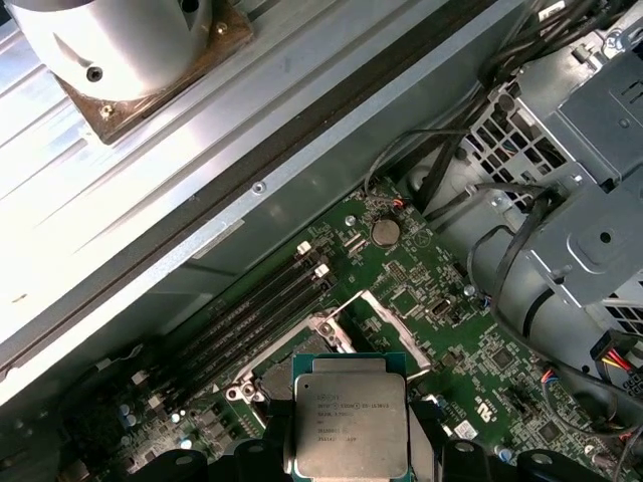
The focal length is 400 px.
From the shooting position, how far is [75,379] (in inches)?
9.39

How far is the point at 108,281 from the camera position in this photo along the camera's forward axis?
147mm

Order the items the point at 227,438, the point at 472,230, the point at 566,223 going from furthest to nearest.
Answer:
the point at 472,230
the point at 227,438
the point at 566,223

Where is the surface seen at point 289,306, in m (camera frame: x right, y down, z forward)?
(-0.023, 0.044, 0.292)

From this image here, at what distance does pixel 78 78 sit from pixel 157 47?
0.065 metres

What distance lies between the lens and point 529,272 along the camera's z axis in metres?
0.297

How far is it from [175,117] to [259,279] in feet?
0.503

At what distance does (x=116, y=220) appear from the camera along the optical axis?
0.319m

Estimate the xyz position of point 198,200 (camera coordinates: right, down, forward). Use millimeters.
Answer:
(-47, -18, 152)

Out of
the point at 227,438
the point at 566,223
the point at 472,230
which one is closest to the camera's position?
the point at 566,223

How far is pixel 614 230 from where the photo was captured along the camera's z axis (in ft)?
0.688

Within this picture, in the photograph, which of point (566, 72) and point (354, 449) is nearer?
point (354, 449)

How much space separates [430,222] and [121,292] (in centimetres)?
23.3

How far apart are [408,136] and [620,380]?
21.1cm

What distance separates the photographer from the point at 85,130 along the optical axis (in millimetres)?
329

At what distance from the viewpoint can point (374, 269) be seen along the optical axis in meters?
0.295

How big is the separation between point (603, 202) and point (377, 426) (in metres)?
0.173

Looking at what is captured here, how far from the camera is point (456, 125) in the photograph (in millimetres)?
290

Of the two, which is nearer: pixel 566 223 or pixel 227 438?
pixel 566 223

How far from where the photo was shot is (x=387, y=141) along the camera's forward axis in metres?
0.250

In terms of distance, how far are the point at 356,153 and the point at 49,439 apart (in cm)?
25.3

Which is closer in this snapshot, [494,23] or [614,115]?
[494,23]

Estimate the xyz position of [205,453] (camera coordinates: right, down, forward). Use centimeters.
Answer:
(-8.4, 14.9, 28.3)
